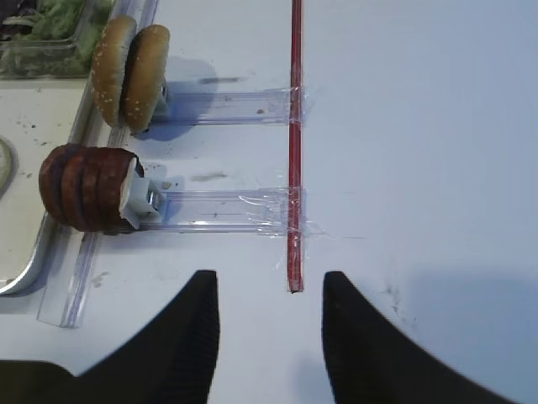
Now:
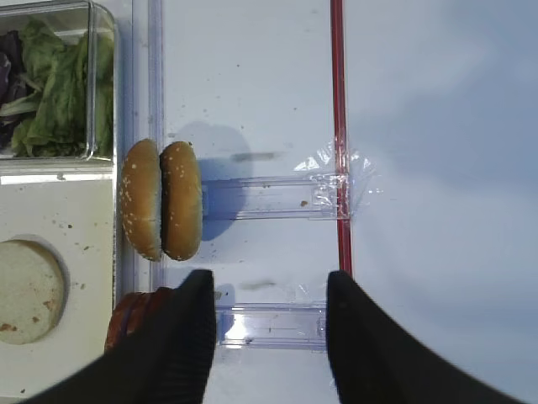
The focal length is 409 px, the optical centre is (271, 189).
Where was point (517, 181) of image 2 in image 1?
[442, 97]
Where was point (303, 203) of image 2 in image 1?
[259, 111]
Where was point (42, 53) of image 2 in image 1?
out of view
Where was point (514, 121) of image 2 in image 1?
[435, 59]
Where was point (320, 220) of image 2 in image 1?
[274, 126]
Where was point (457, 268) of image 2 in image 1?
[397, 160]
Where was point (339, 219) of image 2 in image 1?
[291, 122]
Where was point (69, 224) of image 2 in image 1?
[33, 124]
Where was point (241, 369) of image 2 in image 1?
[180, 253]
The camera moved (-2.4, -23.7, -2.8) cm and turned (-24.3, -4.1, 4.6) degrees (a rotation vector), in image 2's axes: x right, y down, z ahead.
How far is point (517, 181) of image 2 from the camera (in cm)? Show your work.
Same point in image 1: (442, 97)
Lens distortion: small
Without the rotation = (442, 97) rotated by (24.3, 4.1, -4.6) degrees = (505, -148)
Disparity in y = -148 − 181 = -329 px
Pixels from centre = -148 − 189 = -337 px
Depth = (focal length × move down − pixels from centre × move ahead) / disparity = (409 × (-23.7) − (-337) × (-2.8)) / (-329) = (-9693.3 − 943.6) / (-329) = -10636.9 / (-329) = 32.3 cm
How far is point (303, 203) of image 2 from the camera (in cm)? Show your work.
Same point in image 1: (259, 111)
Lens distortion: small
Without the rotation = (259, 111) rotated by (24.3, 4.1, -4.6) degrees = (274, -98)
Disparity in y = -98 − 203 = -301 px
Pixels from centre = -98 − 189 = -287 px
Depth = (focal length × move down − pixels from centre × move ahead) / disparity = (409 × (-23.7) − (-287) × (-2.8)) / (-301) = (-9693.3 − 803.6) / (-301) = -10496.9 / (-301) = 34.9 cm
